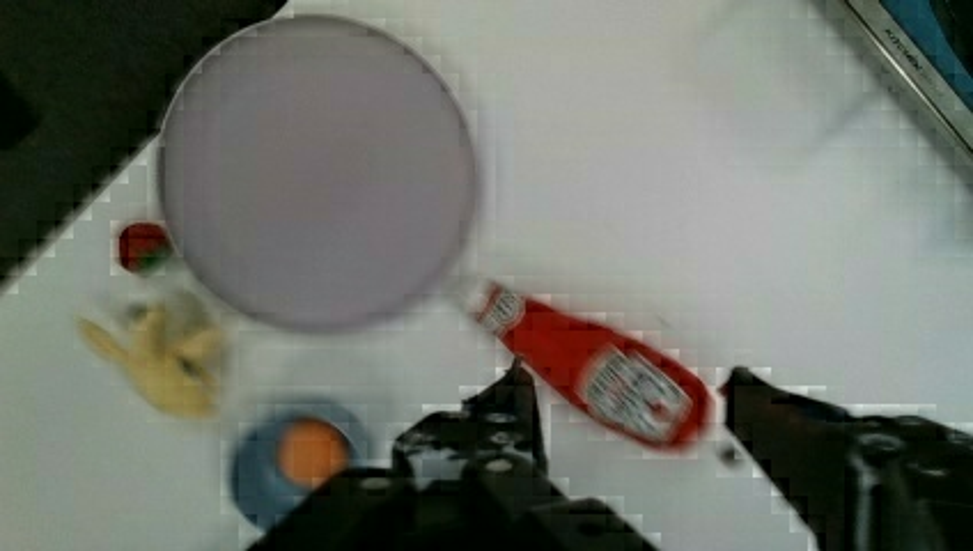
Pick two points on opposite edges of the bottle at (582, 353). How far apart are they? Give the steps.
Physical size: about 5.6 cm
Edge pixels: (560, 391), (600, 324)
Size in pixels = sqrt((600 - 560)^2 + (391 - 324)^2) = 78 px
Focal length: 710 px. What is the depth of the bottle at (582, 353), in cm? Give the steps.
Distance = focal length * physical size / size in pixels = 710 * 5.6 / 78 = 51.0 cm
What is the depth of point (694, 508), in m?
0.542
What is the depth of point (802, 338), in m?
0.541
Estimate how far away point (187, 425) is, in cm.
54.4
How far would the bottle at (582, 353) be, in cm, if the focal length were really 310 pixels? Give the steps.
Distance = focal length * physical size / size in pixels = 310 * 5.6 / 78 = 22.3 cm
